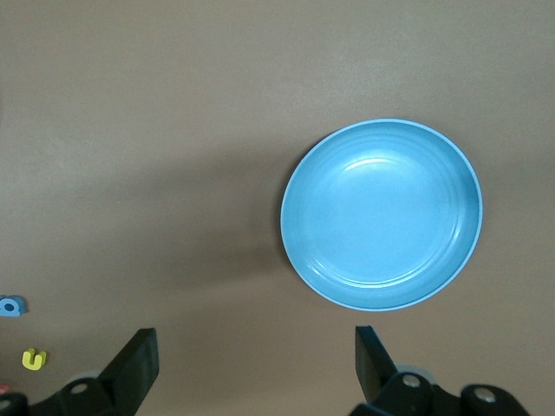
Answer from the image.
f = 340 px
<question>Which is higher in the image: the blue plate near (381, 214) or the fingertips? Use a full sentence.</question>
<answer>In the image, the blue plate near (381, 214) appears higher than the fingertips.</answer>
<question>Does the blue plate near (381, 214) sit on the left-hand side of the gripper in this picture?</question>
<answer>Nope.</answer>
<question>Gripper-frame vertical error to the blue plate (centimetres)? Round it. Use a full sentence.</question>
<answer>Seen from the wrist camera, the blue plate sits off the gripper axis vertically, at 3 cm up.</answer>
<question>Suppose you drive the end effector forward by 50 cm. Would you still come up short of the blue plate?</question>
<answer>Nope.</answer>
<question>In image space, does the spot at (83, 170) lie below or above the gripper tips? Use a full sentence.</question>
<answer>The spot at (83, 170) appears above the gripper tips in the 2D image.</answer>
